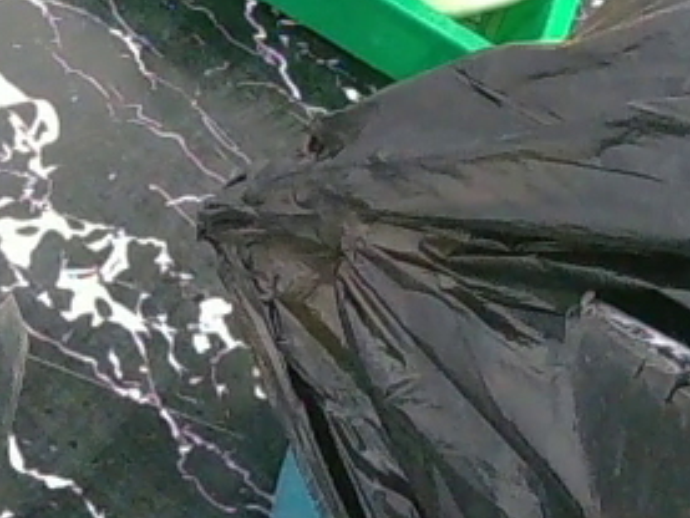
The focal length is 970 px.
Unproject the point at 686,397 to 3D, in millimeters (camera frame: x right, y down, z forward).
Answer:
(38, 15, 110)

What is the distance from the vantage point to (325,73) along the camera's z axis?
0.466m

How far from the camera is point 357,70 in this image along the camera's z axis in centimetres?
47.4

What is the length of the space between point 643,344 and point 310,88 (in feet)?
1.144

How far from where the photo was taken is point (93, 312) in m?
0.380

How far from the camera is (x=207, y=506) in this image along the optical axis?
37.2 cm

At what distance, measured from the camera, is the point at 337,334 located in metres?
0.233

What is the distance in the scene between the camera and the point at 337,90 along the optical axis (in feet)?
1.525

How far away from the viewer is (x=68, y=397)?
1.198ft

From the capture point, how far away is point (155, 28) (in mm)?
438

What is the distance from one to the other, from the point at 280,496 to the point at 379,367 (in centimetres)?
16.2

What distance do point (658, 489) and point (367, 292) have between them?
0.369 feet

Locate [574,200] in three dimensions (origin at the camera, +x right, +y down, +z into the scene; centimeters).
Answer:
(4.4, -1.1, 18.7)

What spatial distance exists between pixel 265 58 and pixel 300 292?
0.243 metres

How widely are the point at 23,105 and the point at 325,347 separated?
0.226 m

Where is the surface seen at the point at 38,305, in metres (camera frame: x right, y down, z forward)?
(-0.119, 0.018, 0.373)

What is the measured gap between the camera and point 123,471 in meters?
0.363
